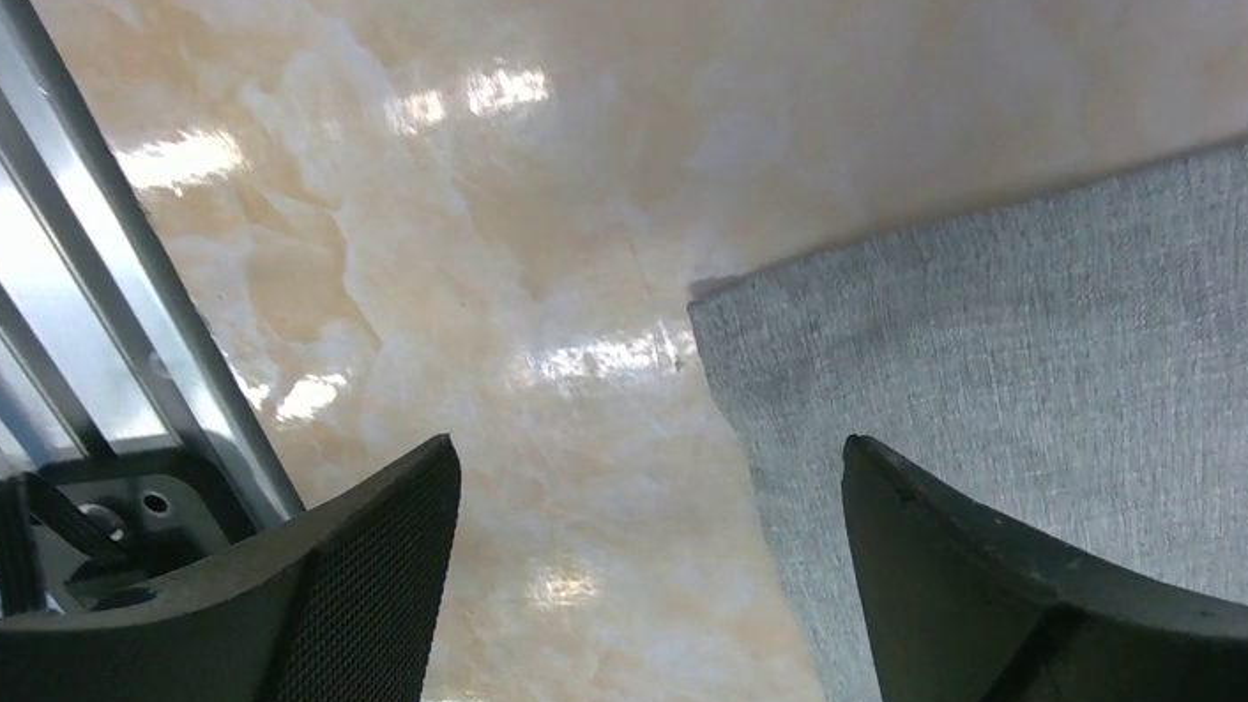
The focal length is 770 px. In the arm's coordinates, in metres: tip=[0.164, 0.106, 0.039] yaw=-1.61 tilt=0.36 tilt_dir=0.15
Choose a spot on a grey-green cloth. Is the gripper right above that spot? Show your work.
Grey-green cloth: pixel (1103, 343)
Spot straight below the gripper: (660, 377)
Offset right in the picture ≈ 0.093 m
Offset up in the picture ≈ 0.016 m
Picture right, in the arm's axes = (cos(yaw), sin(yaw)) = (cos(-1.61), sin(-1.61)) = (-0.039, -0.999)
Picture up, in the arm's axes = (-sin(yaw), cos(yaw)) = (0.999, -0.039)
Move = offset right × picture right + offset up × picture up = 0.093 × (-0.039, -0.999) + 0.016 × (0.999, -0.039) = (0.012, -0.094) m
Goal = tip + move = (0.164, 0.106) + (0.012, -0.094) = (0.176, 0.012) m
Distance to move = √(0.012² + (-0.094)²) = 0.095 m
Lined up (within 0.02 m)? 0.095 ≥ 0.02, so no
